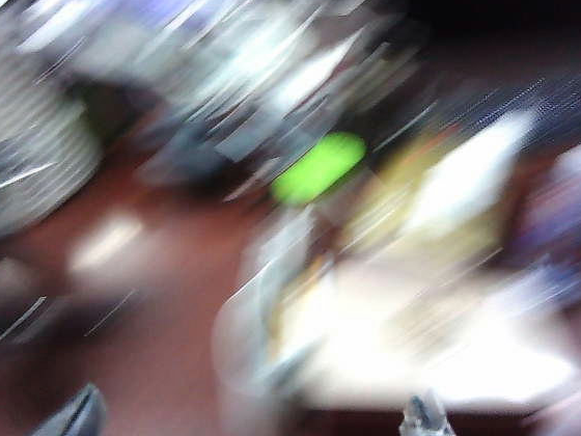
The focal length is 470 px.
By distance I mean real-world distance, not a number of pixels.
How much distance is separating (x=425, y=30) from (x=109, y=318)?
0.467 meters

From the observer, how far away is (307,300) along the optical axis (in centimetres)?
34.1

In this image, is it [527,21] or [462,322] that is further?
[527,21]

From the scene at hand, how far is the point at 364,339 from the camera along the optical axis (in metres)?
0.319

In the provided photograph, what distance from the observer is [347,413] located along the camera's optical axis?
0.985 feet

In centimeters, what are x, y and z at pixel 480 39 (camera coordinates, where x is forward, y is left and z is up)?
(58.3, -23.5, 21.9)

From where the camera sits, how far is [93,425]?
8.9cm

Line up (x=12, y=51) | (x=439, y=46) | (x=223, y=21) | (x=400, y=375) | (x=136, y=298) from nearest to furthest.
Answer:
(x=400, y=375) → (x=136, y=298) → (x=12, y=51) → (x=439, y=46) → (x=223, y=21)

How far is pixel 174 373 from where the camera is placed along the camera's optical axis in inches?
15.60

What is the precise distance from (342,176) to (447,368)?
0.840ft

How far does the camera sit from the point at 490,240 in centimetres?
42.3

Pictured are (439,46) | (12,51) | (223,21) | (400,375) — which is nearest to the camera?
(400,375)

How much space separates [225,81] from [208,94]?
0.144 feet

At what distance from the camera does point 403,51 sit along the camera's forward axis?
563mm

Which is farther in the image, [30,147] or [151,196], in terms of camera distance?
[151,196]

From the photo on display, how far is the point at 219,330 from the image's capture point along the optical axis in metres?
0.429

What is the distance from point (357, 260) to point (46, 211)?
354 millimetres

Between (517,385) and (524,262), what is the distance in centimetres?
16.5

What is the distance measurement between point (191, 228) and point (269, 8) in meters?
0.630

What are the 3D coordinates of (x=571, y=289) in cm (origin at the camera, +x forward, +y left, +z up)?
(43.0, -25.5, -6.5)

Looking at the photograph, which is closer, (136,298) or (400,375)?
(400,375)

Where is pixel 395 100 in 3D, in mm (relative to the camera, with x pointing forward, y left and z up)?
(519, -116, 130)

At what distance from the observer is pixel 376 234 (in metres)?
0.402
